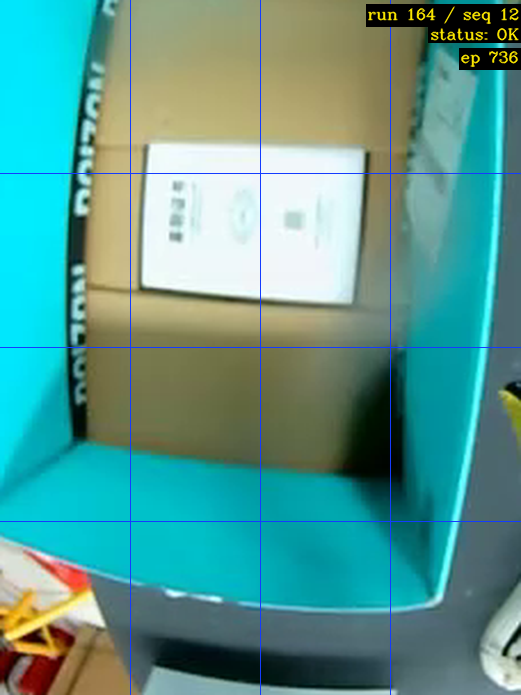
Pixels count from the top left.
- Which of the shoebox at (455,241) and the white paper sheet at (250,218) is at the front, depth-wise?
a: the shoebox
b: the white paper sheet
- a
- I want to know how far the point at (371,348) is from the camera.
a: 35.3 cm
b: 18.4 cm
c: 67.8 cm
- a
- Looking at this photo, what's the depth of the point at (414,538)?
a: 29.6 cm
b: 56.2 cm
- a
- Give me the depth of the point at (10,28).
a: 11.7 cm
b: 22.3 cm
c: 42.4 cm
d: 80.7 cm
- b
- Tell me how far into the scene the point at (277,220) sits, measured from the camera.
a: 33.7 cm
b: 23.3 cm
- a
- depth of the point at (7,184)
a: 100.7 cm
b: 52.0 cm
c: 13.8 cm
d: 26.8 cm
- d
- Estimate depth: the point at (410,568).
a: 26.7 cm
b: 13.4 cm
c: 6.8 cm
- a
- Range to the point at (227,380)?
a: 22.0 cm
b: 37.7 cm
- b
